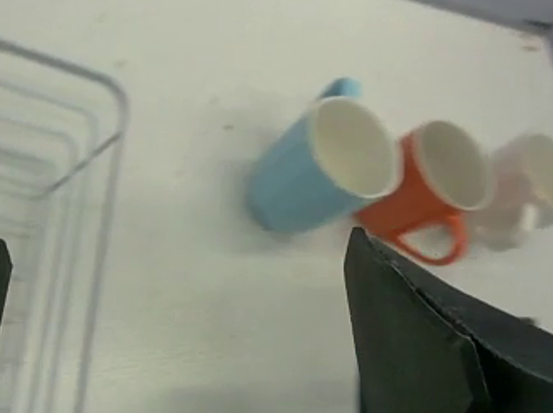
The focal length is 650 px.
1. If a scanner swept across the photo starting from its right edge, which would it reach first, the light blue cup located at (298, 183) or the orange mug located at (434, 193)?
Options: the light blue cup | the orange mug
the orange mug
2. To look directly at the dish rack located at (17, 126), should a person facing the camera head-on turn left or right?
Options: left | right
right
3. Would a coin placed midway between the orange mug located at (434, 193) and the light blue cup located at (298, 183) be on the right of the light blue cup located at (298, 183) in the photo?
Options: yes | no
yes
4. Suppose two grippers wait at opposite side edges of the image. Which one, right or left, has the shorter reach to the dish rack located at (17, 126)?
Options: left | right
left
